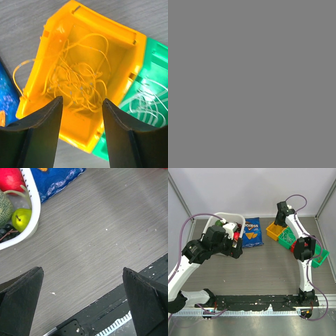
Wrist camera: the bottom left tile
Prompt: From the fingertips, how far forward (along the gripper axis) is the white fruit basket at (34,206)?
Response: 18.7 cm

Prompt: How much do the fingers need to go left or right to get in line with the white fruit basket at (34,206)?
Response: left: 10.6 cm

